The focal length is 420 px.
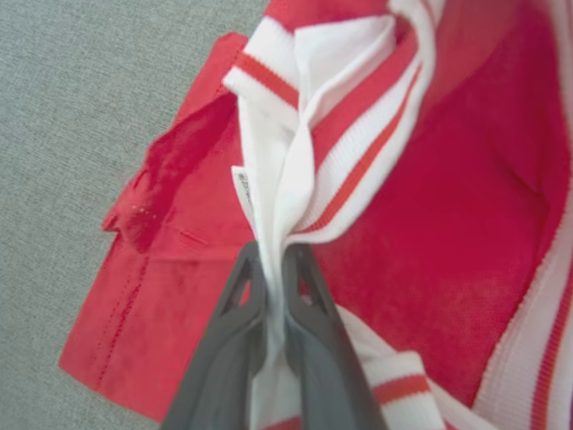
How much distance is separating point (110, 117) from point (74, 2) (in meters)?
0.08

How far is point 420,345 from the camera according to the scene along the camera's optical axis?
0.470ft

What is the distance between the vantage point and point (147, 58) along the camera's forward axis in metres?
0.20

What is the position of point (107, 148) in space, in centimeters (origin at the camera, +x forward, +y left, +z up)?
(19.8, 8.4, 3.1)

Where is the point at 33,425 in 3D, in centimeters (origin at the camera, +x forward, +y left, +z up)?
(18.2, 11.6, -9.6)

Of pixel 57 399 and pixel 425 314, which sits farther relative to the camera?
pixel 57 399

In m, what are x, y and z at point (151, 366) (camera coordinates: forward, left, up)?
(0.163, 0.054, -0.061)

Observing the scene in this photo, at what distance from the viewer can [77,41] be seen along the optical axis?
8.60 inches

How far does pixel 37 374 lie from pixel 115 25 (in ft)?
0.57

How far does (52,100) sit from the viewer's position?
0.21 metres

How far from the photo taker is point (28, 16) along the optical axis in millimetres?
233

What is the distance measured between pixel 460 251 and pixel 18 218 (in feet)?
0.66

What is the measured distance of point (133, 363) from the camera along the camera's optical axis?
166 millimetres

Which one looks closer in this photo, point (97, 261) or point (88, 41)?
point (97, 261)

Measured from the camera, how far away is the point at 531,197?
0.503 feet

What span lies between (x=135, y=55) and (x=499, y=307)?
0.20m

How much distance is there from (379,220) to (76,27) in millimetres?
187

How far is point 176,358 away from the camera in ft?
0.53

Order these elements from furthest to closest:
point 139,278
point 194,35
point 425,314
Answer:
point 194,35, point 139,278, point 425,314

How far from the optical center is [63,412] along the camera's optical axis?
0.588 feet

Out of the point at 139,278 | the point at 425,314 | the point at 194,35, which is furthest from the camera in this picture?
the point at 194,35

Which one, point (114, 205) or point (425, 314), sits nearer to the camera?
point (425, 314)

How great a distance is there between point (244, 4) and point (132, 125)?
0.08 m
